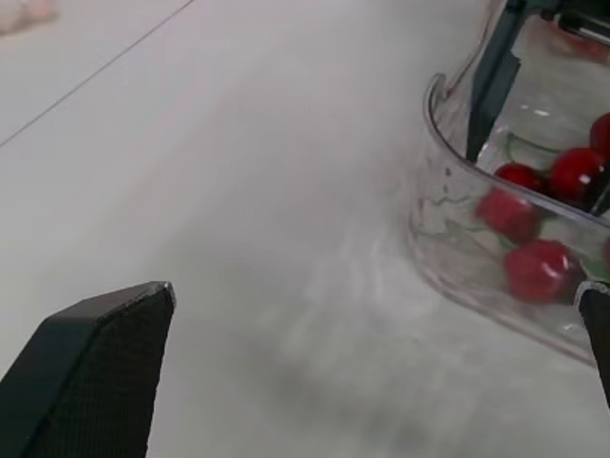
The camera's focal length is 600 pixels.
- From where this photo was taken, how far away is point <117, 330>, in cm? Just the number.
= 7.7
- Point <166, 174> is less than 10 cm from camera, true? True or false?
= false
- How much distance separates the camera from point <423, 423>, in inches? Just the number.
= 8.1
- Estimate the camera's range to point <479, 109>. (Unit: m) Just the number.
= 0.254
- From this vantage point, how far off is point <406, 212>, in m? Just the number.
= 0.273
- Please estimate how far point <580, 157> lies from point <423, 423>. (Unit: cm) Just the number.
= 14.2
